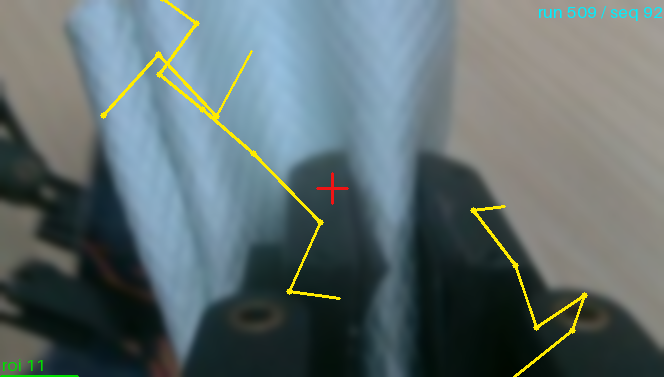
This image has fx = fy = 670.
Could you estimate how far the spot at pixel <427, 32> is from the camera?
10 centimeters

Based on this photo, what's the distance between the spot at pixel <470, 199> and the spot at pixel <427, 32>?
3 centimeters

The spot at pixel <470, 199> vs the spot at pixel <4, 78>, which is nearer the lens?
the spot at pixel <470, 199>

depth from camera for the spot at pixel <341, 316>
7 centimeters

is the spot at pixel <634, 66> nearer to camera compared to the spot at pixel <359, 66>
nope

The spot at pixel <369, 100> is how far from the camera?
10 centimeters

